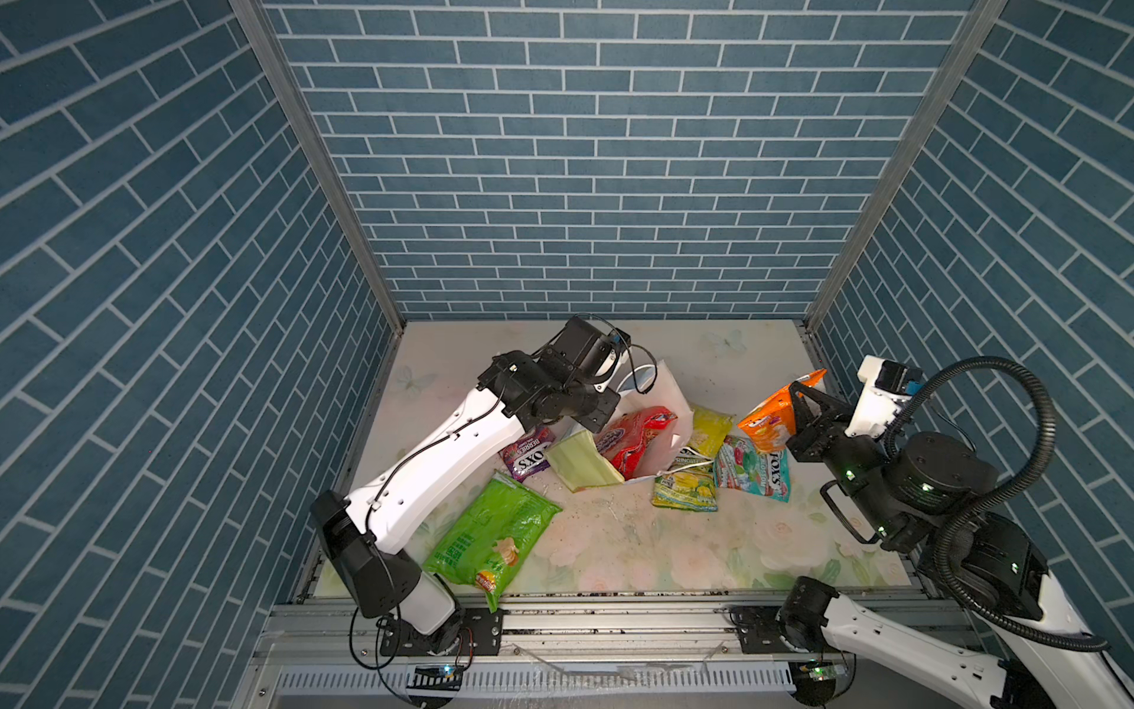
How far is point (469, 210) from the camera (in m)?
1.00
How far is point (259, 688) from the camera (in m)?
0.70
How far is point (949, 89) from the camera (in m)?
0.79
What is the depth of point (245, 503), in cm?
70.9
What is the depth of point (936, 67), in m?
0.79
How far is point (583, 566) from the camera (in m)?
0.83
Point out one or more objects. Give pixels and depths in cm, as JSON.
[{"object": "bright green snack packet", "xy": [484, 547], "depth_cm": 80.4}, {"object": "aluminium mounting rail", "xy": [556, 656], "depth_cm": 73.7}]
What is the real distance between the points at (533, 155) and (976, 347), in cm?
89.5
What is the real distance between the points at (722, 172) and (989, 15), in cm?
46.2
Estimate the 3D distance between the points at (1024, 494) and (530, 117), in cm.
105.1
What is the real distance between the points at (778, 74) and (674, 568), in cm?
93.7
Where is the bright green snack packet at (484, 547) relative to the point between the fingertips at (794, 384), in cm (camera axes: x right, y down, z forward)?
-46.4, 31.3, 23.2
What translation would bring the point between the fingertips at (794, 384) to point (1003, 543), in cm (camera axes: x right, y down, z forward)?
10.3, 13.3, -18.1
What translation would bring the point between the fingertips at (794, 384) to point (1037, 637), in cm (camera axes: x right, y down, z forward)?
9.9, 19.7, -21.4
